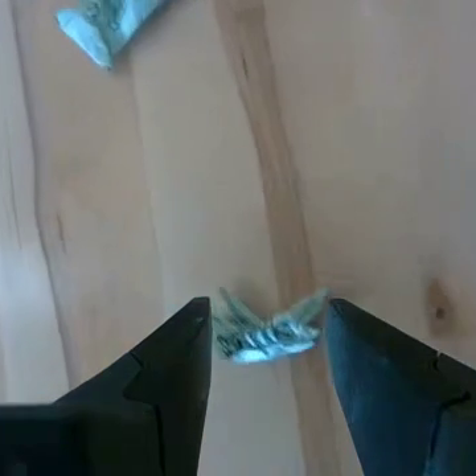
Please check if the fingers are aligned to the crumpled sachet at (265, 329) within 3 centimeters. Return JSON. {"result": true}
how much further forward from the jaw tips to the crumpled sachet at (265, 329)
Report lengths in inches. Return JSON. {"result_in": 0.8}
